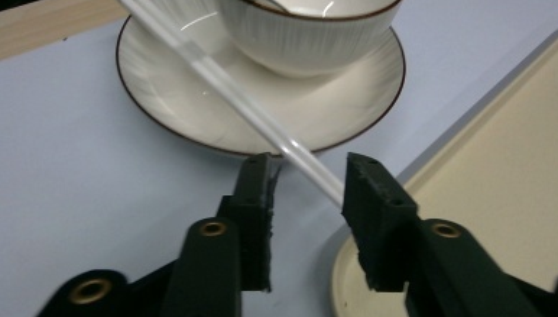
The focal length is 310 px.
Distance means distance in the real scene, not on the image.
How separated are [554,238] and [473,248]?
0.17m

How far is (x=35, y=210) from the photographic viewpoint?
0.17 metres

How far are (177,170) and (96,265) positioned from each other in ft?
0.20

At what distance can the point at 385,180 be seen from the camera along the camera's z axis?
0.278ft

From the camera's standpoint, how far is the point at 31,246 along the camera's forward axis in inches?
6.16

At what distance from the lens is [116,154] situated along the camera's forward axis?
0.608 feet

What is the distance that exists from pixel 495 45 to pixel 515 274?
0.694ft

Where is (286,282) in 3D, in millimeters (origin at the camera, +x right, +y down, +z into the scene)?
(4, 61, 154)

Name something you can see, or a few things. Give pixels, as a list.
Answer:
- chopsticks [214,78]

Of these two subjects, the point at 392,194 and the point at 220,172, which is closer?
the point at 392,194

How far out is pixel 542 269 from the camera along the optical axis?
16.5 cm

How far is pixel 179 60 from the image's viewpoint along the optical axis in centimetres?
21.8

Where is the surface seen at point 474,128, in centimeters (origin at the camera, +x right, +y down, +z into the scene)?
(13.1, -2.0, 20.8)

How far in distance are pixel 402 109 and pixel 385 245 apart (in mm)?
174

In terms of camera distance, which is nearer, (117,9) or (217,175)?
(217,175)

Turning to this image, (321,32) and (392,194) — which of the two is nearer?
(392,194)

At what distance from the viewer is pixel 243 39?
0.17 m

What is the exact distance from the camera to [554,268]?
6.56 inches
